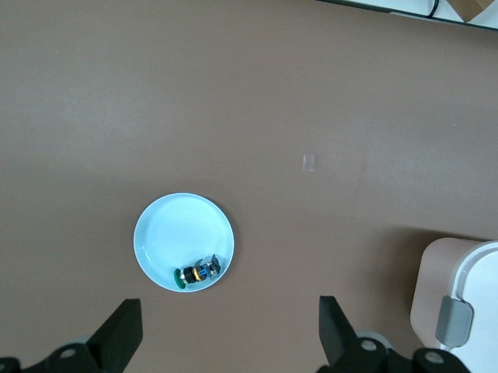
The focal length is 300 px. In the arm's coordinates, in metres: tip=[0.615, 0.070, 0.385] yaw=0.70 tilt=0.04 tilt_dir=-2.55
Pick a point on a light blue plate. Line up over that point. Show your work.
Light blue plate: pixel (182, 228)
Going straight down, the gripper lands at: (254, 205)
Offset right in the picture ≈ -0.134 m
Offset up in the picture ≈ -0.041 m
Picture right, in the arm's axes = (cos(yaw), sin(yaw)) = (cos(0.70), sin(0.70)) = (0.765, 0.644)
Picture up, in the arm's axes = (-sin(yaw), cos(yaw)) = (-0.644, 0.765)
Move = offset right × picture right + offset up × picture up = -0.134 × (0.765, 0.644) + (-0.041) × (-0.644, 0.765) = (-0.076, -0.118) m
New position = tip + move = (0.615, 0.070) + (-0.076, -0.118) = (0.539, -0.048) m
Distance to move = √((-0.076)² + (-0.118)²) = 0.140 m
Lined up before moving (within 0.02 m)? 0.140 ≥ 0.02, so no
